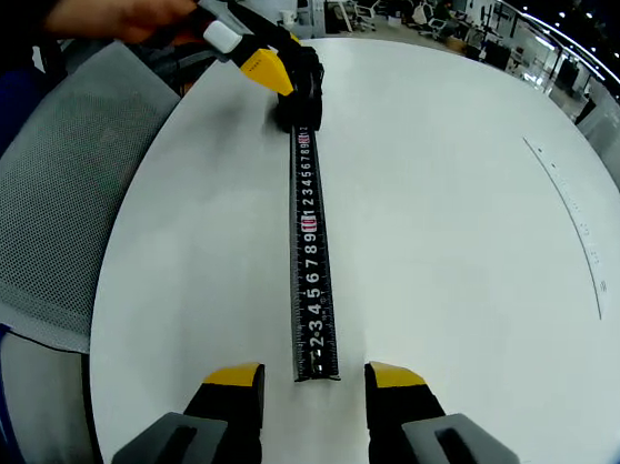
**How far away from the viewer does the black tape measure sit in inches? Digits only.**
5.5

**Could you tell me the width of the black tape measure in inches? Digits only.**
0.9

